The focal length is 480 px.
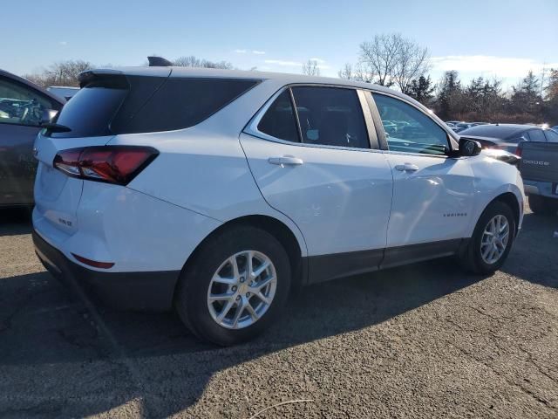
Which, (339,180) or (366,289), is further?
(366,289)

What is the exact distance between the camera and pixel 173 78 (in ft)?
9.77

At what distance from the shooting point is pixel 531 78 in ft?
233

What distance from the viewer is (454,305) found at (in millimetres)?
4094

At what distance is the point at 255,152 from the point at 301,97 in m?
0.68

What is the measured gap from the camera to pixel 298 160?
319 cm

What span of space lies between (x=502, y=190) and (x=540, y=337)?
168cm

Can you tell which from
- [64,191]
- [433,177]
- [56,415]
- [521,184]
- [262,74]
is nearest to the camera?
[56,415]

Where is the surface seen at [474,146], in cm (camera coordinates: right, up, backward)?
(180, 58, -438)

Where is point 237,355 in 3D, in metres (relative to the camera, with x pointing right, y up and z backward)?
(-0.27, -0.94, -3.08)

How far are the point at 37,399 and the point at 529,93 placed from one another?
7780 cm

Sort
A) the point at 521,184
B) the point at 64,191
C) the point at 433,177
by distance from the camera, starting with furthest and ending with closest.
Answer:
the point at 521,184 → the point at 433,177 → the point at 64,191

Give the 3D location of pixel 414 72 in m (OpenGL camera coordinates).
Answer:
(18.63, 18.87, -65.56)

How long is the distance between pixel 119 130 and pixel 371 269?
222 centimetres

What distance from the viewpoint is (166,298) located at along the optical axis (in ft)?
9.34

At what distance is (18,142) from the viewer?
5.53 meters

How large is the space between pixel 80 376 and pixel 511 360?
2760mm

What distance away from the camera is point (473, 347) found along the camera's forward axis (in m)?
3.38

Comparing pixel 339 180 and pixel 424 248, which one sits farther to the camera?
pixel 424 248

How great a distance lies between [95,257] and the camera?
104 inches

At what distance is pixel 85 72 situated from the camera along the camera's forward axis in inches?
130

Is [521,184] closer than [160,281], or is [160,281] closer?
[160,281]

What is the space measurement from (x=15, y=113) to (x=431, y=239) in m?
4.92
